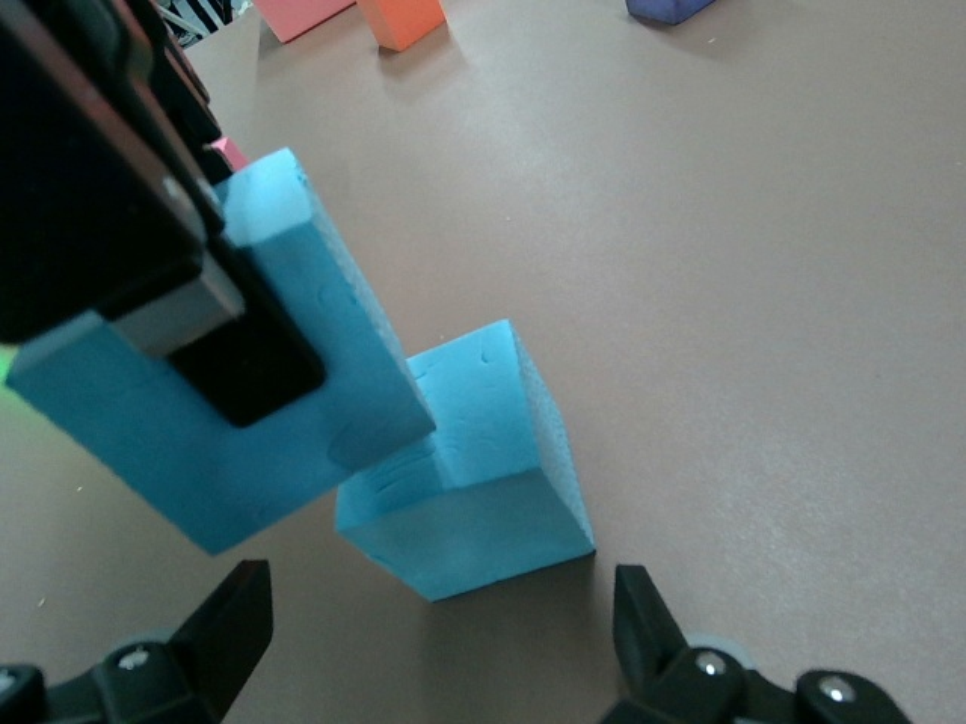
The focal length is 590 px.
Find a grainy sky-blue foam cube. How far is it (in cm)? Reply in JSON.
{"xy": [471, 509], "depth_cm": 16.7}
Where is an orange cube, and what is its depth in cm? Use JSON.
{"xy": [414, 23], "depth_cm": 57.7}
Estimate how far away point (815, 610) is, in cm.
16.1
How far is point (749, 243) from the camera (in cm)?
25.4
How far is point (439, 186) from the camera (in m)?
0.387
